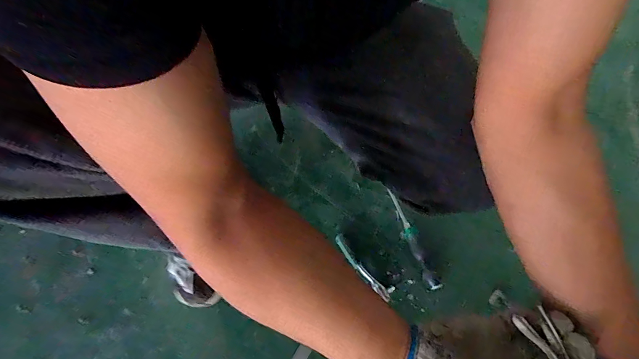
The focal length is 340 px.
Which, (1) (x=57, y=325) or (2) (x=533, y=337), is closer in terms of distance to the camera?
(2) (x=533, y=337)

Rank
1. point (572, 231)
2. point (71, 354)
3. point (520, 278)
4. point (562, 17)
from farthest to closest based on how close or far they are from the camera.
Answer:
point (520, 278), point (71, 354), point (572, 231), point (562, 17)

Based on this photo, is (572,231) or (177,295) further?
(177,295)

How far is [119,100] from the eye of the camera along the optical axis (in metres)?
0.189

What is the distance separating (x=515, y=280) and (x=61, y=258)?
79.7 centimetres

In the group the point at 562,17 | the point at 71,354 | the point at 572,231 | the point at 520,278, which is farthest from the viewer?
the point at 520,278

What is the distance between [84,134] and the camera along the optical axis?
8.46 inches

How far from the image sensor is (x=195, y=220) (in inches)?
10.11

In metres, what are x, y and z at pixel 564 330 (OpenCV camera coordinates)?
(0.212, 0.130, 0.298)

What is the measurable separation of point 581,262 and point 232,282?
0.293 meters

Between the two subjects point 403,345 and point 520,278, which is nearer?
point 403,345

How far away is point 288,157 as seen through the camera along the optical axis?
0.692 metres

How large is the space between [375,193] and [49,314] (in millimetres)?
605

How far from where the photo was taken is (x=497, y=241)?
0.658 meters

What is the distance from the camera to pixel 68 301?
583mm

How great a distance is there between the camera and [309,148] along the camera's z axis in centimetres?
71.2

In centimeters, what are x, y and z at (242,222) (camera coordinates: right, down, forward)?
(-6.2, 3.4, 27.7)

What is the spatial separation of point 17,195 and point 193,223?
0.132 meters

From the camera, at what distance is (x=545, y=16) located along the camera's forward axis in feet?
0.860

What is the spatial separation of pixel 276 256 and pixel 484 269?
0.502m

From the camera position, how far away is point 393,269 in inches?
25.25

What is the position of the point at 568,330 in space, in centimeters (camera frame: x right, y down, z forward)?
(21.5, 13.0, 29.6)

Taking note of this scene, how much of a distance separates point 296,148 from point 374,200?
19.0cm
